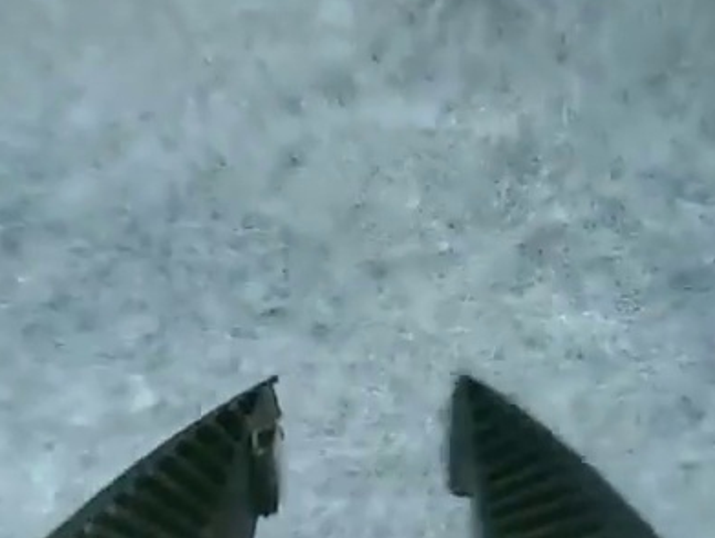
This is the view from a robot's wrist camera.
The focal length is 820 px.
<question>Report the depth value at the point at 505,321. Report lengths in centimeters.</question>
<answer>16.7 centimetres</answer>
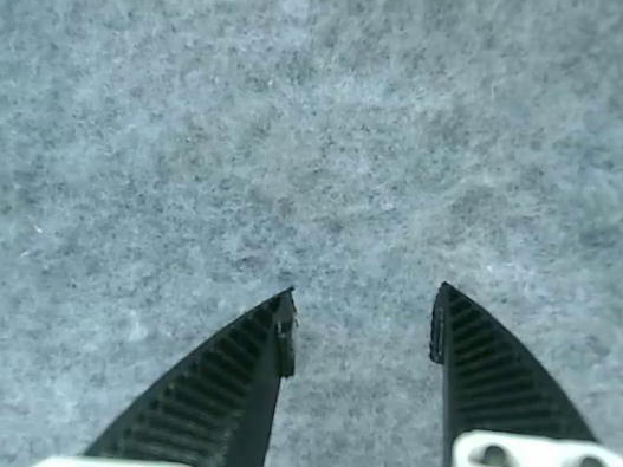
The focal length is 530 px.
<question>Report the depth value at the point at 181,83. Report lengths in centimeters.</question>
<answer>12.8 centimetres</answer>
